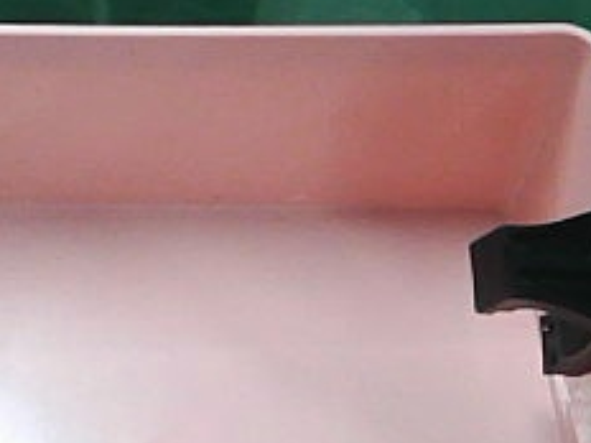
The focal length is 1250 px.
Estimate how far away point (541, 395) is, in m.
0.46
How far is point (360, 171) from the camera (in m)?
0.50
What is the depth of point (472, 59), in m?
0.45
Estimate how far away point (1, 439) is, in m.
0.45
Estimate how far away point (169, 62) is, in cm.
44.6
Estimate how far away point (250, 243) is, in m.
0.50
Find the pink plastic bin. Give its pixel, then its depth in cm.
(108, 398), 45.7 cm
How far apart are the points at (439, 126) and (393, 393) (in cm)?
10.2
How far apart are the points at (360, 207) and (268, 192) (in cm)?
3.8
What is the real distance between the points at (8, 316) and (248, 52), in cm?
13.7
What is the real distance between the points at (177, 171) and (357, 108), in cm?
7.8
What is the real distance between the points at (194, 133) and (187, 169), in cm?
2.2
